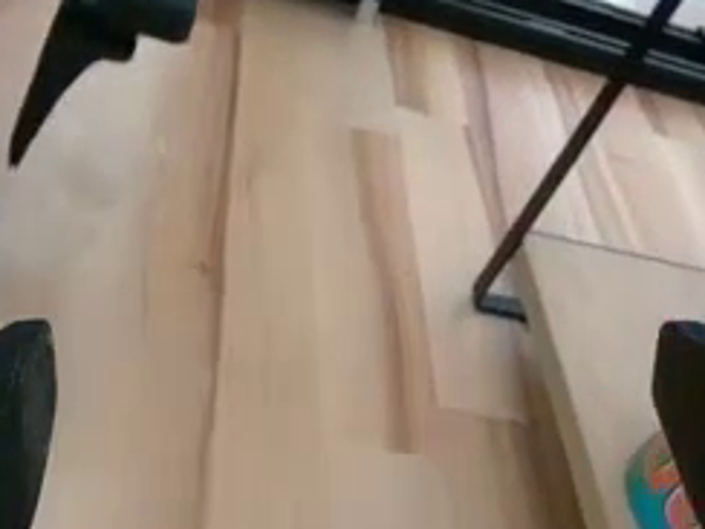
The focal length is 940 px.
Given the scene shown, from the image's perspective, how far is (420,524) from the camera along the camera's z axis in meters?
0.350

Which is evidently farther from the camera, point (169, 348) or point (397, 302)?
point (397, 302)

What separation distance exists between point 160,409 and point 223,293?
0.214 ft

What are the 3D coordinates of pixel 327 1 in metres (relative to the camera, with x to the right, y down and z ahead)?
(-0.016, -0.169, 0.591)

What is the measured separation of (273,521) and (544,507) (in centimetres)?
11.3

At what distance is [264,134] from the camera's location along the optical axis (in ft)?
1.553

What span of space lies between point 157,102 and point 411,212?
0.456ft

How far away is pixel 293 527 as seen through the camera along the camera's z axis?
33.0 cm

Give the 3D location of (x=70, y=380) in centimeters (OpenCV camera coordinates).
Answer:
(-10.2, 4.1, 33.4)

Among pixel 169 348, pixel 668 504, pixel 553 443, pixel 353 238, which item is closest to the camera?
pixel 668 504

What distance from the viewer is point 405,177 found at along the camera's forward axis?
492mm

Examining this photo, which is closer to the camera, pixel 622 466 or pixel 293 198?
pixel 622 466

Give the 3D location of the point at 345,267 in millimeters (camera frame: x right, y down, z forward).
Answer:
(-4, 1, 428)

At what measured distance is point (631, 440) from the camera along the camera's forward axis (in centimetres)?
35.6

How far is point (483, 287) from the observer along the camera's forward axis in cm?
43.8

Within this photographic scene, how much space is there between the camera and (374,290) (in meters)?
0.424

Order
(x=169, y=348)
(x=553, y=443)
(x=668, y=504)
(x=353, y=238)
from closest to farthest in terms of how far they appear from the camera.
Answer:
1. (x=668, y=504)
2. (x=169, y=348)
3. (x=553, y=443)
4. (x=353, y=238)

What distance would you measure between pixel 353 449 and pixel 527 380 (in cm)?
9.8

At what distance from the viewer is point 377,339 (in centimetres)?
40.6

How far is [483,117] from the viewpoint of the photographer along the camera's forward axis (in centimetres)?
56.0

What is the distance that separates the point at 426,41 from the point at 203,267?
0.274m

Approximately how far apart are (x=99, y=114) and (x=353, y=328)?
160 millimetres

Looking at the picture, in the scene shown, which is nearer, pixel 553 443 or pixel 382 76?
pixel 553 443
